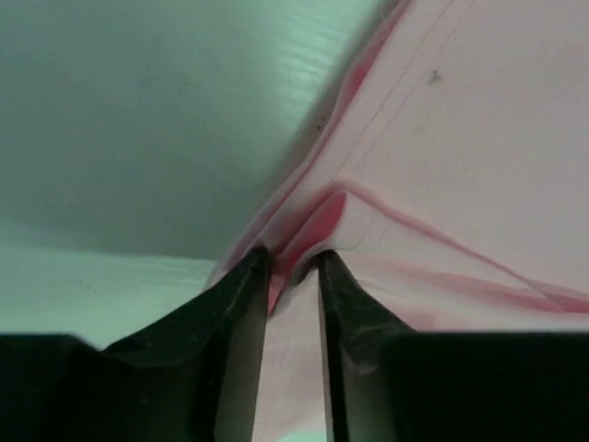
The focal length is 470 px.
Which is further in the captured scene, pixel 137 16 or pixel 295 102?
pixel 295 102

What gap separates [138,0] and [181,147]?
3.6 cm

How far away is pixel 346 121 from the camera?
4.61 inches

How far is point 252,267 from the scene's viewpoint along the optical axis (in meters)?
0.130

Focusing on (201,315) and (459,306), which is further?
(459,306)

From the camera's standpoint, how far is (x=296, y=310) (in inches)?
6.48

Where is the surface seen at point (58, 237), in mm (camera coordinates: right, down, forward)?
(-62, 4, 126)

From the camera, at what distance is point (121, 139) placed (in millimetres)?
110

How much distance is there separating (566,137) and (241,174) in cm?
9.9

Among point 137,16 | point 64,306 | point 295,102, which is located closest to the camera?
point 137,16

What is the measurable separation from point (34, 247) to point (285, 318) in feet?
0.268

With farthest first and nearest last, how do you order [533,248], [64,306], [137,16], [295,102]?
1. [533,248]
2. [64,306]
3. [295,102]
4. [137,16]

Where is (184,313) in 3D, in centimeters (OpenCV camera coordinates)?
(-2.2, 1.8, 9.5)

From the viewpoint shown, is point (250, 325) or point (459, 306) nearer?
point (250, 325)

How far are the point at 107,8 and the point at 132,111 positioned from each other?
2.3 centimetres

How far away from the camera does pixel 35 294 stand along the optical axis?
13.9cm

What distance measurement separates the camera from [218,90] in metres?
0.106

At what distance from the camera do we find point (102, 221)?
125 millimetres

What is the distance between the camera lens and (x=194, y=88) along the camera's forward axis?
105mm

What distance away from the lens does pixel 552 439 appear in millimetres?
30

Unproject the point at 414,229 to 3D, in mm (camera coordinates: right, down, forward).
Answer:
(39, 3, 150)

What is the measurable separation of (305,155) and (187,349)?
6.2 centimetres

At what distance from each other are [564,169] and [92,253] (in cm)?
14.7
